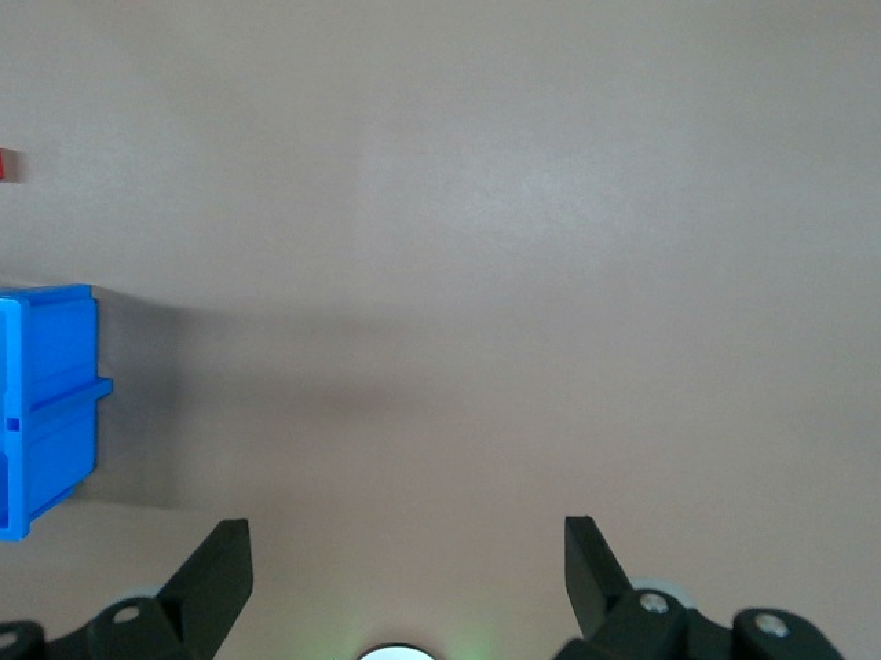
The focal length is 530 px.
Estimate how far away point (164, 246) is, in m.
0.636
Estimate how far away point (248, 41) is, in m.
0.599
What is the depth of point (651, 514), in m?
0.705
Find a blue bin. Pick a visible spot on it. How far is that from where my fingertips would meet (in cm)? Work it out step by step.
Where the fingertips would meet: at (408, 525), depth ≈ 16.4 cm
Blue bin: at (52, 388), depth ≈ 57.0 cm
Ahead = object depth - fingertip depth = 57.0 - 16.4 = 40.6 cm
Right of the fingertips ≈ -41.1 cm
Down from the fingertips ≈ 0.1 cm
Total distance = √(ahead² + right² + down²) = √(40.6² + (-41.1)² + 0.1²) = 57.8 cm
